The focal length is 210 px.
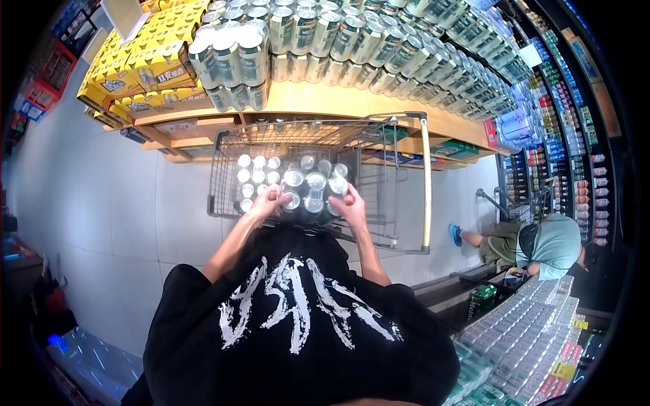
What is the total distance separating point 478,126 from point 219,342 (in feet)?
4.61

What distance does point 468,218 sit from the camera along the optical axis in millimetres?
1662

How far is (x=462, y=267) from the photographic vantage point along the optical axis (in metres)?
1.68

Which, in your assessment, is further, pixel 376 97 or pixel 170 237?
pixel 170 237

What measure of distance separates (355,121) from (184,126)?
0.76 meters

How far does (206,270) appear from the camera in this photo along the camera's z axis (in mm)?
384

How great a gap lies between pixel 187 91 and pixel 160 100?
125mm

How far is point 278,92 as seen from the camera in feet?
2.27

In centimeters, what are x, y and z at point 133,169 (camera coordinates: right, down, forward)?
(-168.0, -29.6, 131.6)

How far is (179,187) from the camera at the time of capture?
1211 millimetres

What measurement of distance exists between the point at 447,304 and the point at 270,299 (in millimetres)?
1472

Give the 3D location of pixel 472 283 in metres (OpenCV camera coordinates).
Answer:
(1.367, 0.726, 1.348)

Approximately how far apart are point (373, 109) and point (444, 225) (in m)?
1.52

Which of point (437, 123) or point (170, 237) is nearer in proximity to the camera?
point (437, 123)

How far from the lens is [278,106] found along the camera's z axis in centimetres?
71.4

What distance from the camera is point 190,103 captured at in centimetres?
56.5

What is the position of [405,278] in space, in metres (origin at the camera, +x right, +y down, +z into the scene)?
(0.726, 0.637, 1.540)

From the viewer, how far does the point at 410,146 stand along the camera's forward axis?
3.804ft

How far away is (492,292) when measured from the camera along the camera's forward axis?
1.06 metres

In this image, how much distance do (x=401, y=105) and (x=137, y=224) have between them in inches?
83.26
